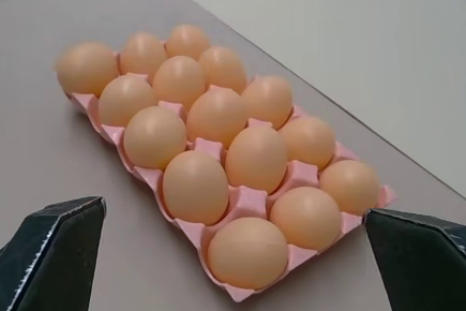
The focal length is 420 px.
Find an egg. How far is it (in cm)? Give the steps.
Position in the image: (249, 249)
Edge pixels: (207, 253), (287, 253)
Size in pixels = 287 - 207 = 80 px
True size ≈ 4.3 cm
Depth = focal length · true size / size in pixels = 420 · 4.3 / 80 = 22.6 cm
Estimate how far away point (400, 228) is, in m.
0.09
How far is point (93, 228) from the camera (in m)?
0.09
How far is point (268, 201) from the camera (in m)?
0.26
